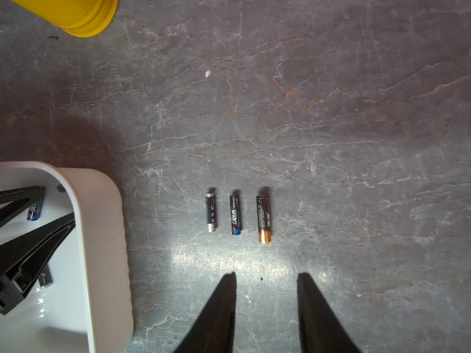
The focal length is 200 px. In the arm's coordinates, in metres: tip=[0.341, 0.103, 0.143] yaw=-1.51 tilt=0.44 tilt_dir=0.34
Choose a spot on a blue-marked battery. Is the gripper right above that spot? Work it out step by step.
Blue-marked battery: pixel (35, 209)
Where the gripper would land: (279, 215)
Error right in the image ≈ -0.310 m
Error up in the image ≈ -0.003 m
Image right, in the arm's axes = (cos(yaw), sin(yaw)) = (cos(-1.51), sin(-1.51)) = (0.061, -0.998)
Image up, in the arm's axes = (-sin(yaw), cos(yaw)) = (0.998, 0.061)
Move = error right * image right + error up * image up = -0.310 * (0.061, -0.998) + (-0.003) * (0.998, 0.061) = (-0.022, 0.309) m
New position = tip + move = (0.341, 0.103) + (-0.022, 0.309) = (0.319, 0.412) m
Length of the move = sqrt((-0.022)^2 + 0.309^2) = 0.310 m
Lined up (within 0.02 m)? 0.310 >= 0.02, so no
